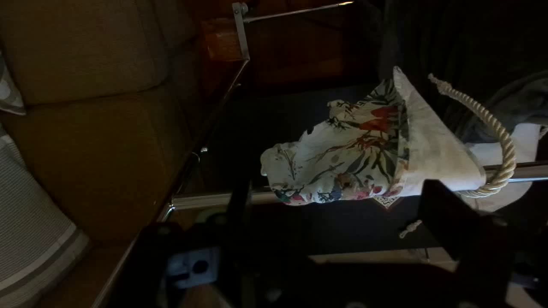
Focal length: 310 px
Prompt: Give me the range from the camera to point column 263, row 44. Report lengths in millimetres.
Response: 1148

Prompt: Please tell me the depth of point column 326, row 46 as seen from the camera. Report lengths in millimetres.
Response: 1142

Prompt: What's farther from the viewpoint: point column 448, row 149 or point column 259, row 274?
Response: point column 448, row 149

